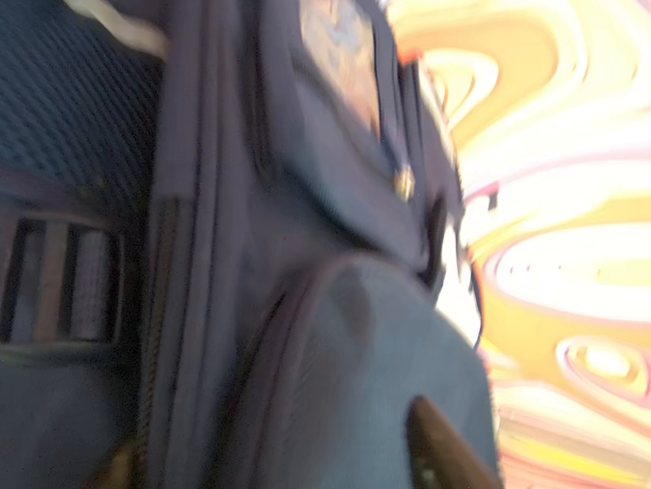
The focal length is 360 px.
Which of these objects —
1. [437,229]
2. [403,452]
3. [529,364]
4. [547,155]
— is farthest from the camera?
[529,364]

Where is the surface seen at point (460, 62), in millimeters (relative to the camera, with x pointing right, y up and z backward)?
(143, 187, -409)

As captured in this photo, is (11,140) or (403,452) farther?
(403,452)

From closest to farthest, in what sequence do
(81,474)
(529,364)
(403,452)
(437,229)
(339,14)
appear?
(81,474), (403,452), (339,14), (437,229), (529,364)

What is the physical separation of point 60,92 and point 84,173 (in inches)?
0.77

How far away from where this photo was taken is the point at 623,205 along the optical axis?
46.5 cm

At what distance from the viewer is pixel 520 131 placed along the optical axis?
44.5cm

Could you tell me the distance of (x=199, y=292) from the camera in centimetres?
8.0

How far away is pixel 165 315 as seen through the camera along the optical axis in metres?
0.077

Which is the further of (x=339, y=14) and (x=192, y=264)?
(x=339, y=14)

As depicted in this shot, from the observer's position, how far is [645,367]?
62.7 cm

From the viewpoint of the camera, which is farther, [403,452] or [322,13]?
[322,13]

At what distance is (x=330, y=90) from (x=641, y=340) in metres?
0.651

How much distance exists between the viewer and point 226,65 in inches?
3.97

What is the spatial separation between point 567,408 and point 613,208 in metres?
0.465

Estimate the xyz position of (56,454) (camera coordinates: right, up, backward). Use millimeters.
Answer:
(-62, -45, -75)

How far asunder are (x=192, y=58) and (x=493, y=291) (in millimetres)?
635

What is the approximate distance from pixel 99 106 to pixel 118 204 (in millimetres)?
25

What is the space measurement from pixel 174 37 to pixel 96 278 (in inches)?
2.56

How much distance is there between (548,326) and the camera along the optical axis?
25.52 inches

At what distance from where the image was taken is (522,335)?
685mm

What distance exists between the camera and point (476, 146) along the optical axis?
0.475m

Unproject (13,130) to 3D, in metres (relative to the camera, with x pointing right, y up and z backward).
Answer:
(-0.072, 0.024, -0.070)
